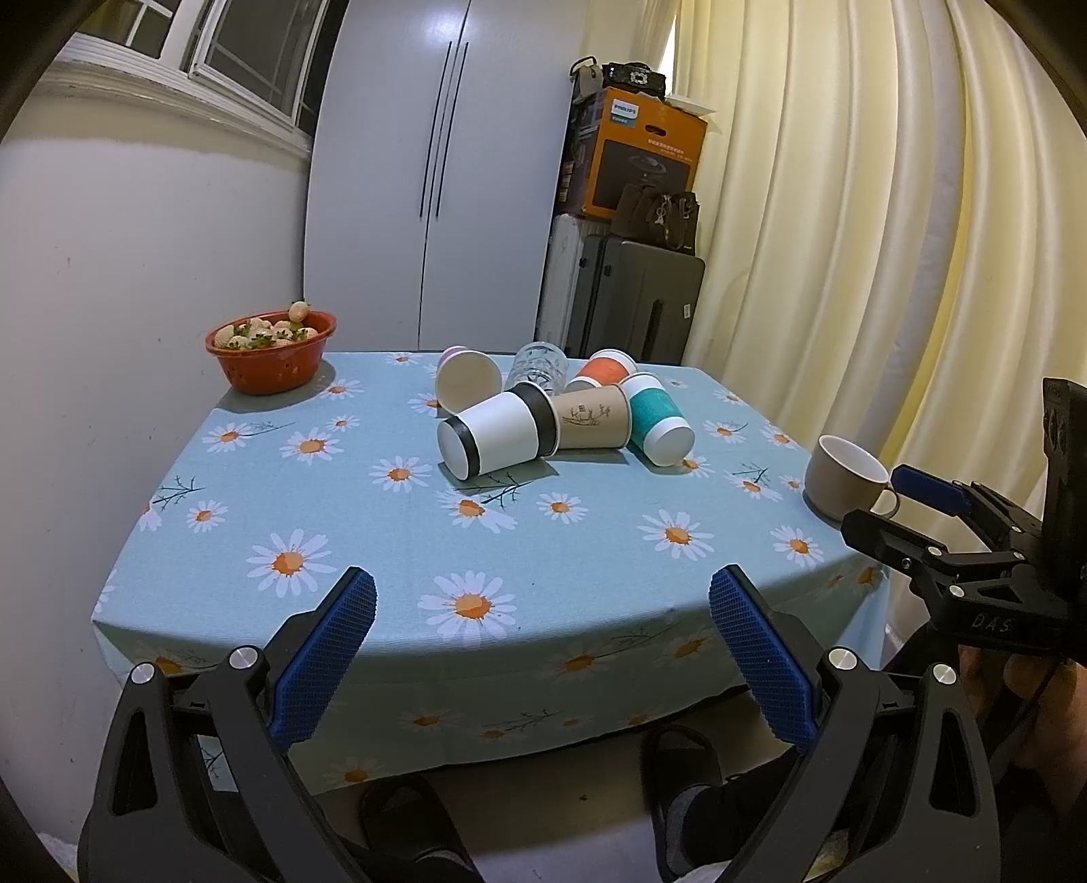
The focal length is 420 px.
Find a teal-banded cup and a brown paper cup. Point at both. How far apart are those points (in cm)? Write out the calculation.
Teal-banded cup: pixel (662, 433), depth ≈ 40.6 cm
Brown paper cup: pixel (594, 418), depth ≈ 40.5 cm
Gap in the image plane ≈ 7.0 cm
Depth gap = 40.6 - 40.5 = 0.1 cm
Total distance = sqrt(gap in the image plane^2 + depth gap^2) = sqrt(7.0^2 + 0.1^2) = 7.0 cm
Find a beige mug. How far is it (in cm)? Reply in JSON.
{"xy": [843, 479], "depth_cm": 35.8}
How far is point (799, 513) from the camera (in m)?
0.393
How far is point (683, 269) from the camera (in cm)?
127.7
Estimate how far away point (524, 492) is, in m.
0.364
